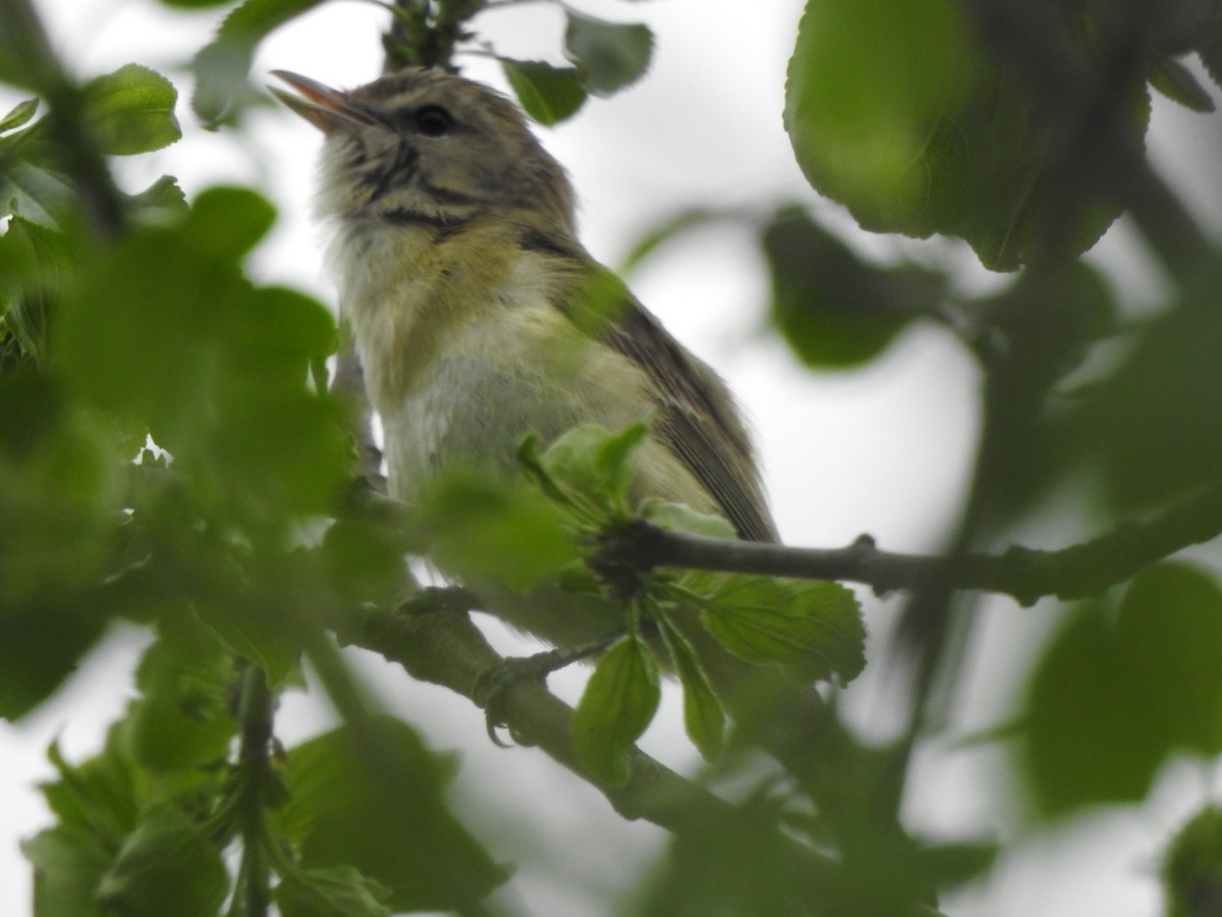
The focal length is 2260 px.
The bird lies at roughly 23.0 centimeters from the camera.
